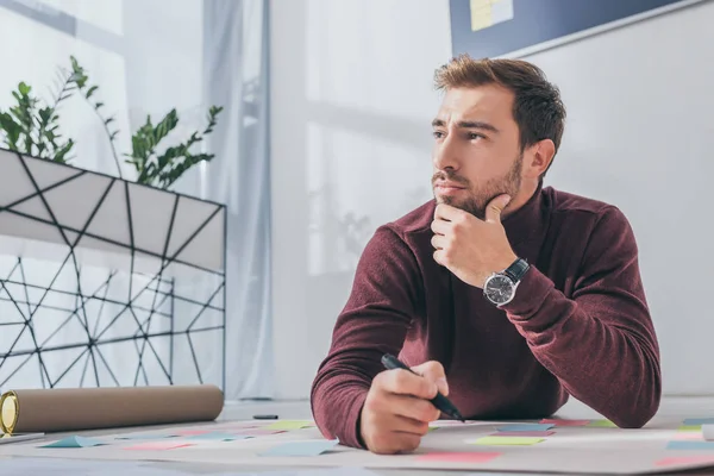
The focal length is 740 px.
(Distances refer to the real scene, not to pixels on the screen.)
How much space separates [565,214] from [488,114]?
21cm

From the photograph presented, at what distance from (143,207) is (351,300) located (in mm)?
1190

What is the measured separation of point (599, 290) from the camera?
1.07m

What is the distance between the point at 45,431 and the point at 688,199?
1.69 meters

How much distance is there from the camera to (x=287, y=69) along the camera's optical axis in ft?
10.00

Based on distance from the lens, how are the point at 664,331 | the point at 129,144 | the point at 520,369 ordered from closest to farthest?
1. the point at 520,369
2. the point at 664,331
3. the point at 129,144

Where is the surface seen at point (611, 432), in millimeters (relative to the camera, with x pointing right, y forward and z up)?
(333, 968, -255)

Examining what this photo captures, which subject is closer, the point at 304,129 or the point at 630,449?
the point at 630,449

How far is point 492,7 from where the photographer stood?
2.40 metres

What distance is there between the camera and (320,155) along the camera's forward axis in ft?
9.43

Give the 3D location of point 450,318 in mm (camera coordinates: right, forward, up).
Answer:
(150, 1182, -129)

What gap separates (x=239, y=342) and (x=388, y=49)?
4.13ft

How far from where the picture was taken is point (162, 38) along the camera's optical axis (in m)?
2.89

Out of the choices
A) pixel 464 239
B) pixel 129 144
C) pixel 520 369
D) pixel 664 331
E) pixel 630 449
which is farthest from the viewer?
pixel 129 144

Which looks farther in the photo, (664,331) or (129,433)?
(664,331)

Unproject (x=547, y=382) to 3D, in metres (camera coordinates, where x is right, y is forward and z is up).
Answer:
(0.32, 1.25, -0.24)

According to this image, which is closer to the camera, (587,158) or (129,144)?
(587,158)

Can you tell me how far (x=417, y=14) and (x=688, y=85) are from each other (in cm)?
100

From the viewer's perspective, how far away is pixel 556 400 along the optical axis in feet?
4.31

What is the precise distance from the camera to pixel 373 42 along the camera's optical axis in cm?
278

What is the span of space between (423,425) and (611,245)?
512mm

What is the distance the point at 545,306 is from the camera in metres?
0.89

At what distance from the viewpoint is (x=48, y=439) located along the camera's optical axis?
4.17 ft
